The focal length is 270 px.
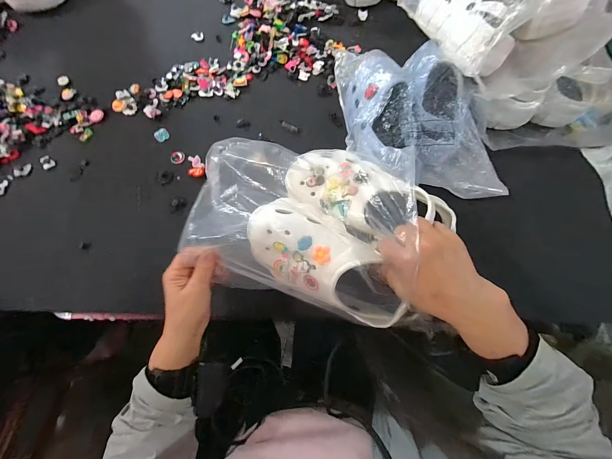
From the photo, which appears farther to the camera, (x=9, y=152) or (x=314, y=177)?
(x=9, y=152)

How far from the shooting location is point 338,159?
16.36 inches

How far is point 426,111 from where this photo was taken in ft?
1.459

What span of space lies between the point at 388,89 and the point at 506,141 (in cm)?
27.7

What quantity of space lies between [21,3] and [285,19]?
620mm

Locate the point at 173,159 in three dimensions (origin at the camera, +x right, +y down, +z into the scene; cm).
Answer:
(-25.5, -13.5, 51.9)

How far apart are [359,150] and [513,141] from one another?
1.060ft

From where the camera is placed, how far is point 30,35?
643mm

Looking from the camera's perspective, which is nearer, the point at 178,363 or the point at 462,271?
the point at 462,271

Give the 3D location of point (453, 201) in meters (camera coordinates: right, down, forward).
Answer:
(0.282, -0.053, 0.515)

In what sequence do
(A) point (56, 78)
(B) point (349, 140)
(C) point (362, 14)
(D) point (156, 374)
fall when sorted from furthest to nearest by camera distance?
(C) point (362, 14)
(A) point (56, 78)
(B) point (349, 140)
(D) point (156, 374)

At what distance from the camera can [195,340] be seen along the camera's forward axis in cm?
34.3

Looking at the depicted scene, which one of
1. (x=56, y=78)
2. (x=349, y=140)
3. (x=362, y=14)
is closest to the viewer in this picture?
(x=349, y=140)

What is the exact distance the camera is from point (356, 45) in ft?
2.093

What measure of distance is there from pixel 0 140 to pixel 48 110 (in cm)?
10.2

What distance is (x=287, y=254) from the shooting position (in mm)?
361

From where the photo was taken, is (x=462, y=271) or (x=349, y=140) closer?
(x=462, y=271)

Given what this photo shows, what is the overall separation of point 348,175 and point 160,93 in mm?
464

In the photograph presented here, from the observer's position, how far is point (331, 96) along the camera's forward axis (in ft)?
1.887

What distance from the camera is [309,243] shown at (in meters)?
0.344

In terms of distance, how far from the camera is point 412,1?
577mm

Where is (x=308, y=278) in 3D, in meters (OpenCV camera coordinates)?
(0.004, 0.065, 0.356)
